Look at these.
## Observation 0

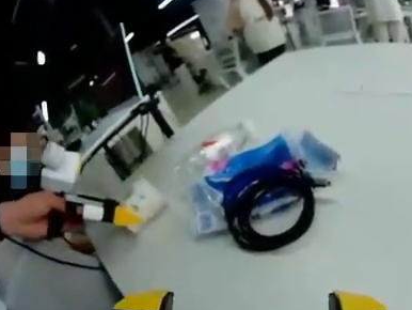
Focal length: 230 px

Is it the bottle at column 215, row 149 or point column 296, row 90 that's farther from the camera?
Point column 296, row 90 is further away.
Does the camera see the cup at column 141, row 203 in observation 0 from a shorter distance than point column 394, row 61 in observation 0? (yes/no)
yes
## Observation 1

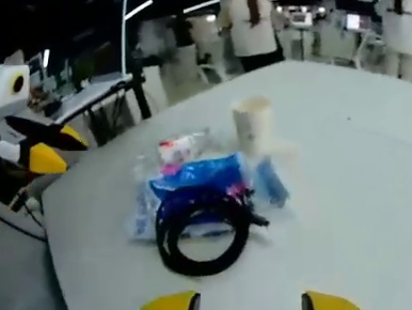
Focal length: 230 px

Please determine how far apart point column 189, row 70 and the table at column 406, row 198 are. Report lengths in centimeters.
About 452 cm.
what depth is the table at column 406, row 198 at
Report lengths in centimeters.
I'd say 21 cm.
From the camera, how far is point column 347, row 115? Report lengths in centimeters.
Approximately 43 cm.
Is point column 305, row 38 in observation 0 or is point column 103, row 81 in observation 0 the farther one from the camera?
The farther one is point column 305, row 38 in observation 0.
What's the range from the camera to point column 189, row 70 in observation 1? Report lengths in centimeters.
It's roughly 433 cm from the lens.
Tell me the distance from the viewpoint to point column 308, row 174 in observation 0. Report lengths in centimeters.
About 26 cm.
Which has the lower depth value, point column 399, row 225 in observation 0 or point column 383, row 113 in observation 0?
Should be point column 399, row 225 in observation 0.
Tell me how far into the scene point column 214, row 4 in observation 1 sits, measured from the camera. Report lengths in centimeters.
Close to 411 cm.
